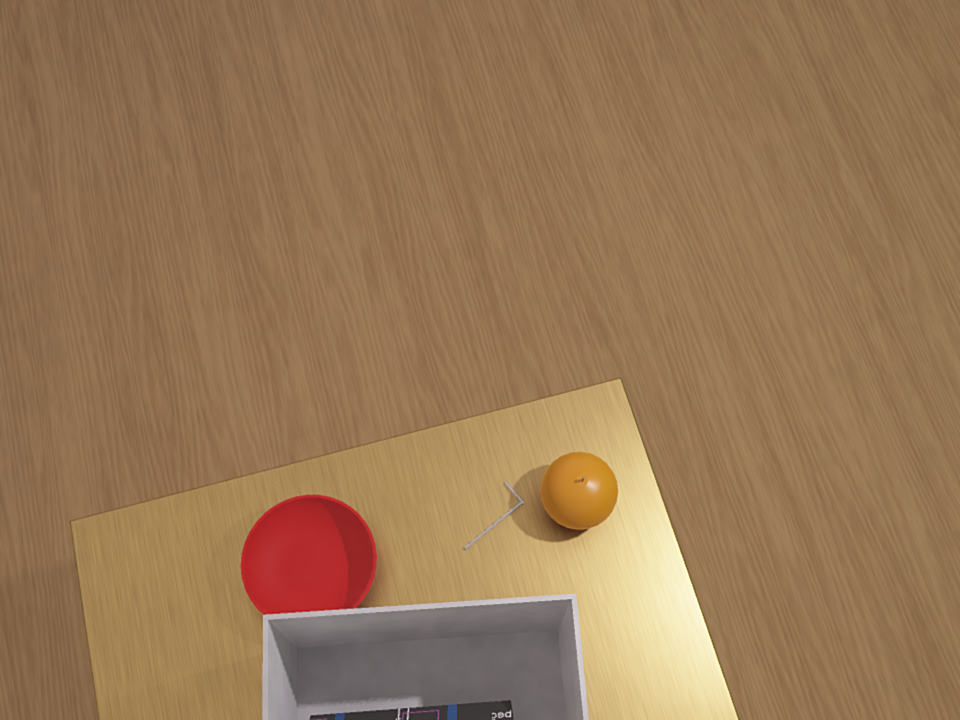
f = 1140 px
distance from the hex key seen at (500, 519) to the spot at (307, 446) (cm)? Roughly is fine.
Answer:
Approx. 105 centimeters.
Please report the distance between the lens and the hex key seen at (500, 519). (in cm) Roughly is fine.
Answer:
Approx. 115 centimeters.
Is the distance from the camera to the spot at (100, 251) greater than the distance to the bowl seen at (308, 557)? Answer yes or no.
Answer:
Yes.
am i right that the spot at (323, 673) is further from camera than the spot at (307, 446)
Answer yes or no.
Answer:
No.
Depth of the spot at (337, 573) from the viewer (cm)? Roughly is fine.
Answer:
Approx. 112 centimeters.
Work out how far the spot at (188, 294) is from the camera's viewpoint. (in cm) Roughly is fine.
Answer:
Approx. 226 centimeters.
Is the gap between the camera and the spot at (686, 593) smaller than 70 centimeters? Answer yes or no.
Answer:
No.
